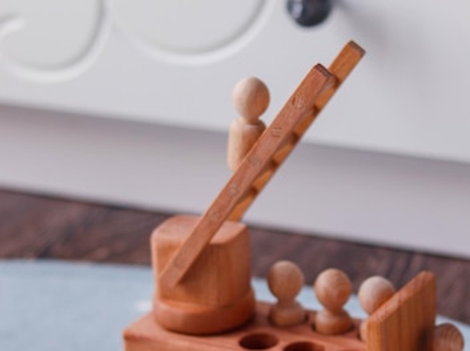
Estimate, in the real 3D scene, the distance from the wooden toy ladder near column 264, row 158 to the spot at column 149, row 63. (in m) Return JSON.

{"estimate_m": 0.4}

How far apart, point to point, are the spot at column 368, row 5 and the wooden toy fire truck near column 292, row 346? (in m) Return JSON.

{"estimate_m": 0.3}

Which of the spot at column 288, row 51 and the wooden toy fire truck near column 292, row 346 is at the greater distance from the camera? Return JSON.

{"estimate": "spot at column 288, row 51"}

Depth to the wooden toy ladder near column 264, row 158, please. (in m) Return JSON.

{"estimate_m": 1.1}

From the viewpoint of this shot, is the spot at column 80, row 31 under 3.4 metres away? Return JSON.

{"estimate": true}

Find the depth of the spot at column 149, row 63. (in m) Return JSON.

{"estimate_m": 1.5}

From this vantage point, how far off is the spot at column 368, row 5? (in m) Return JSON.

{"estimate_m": 1.4}

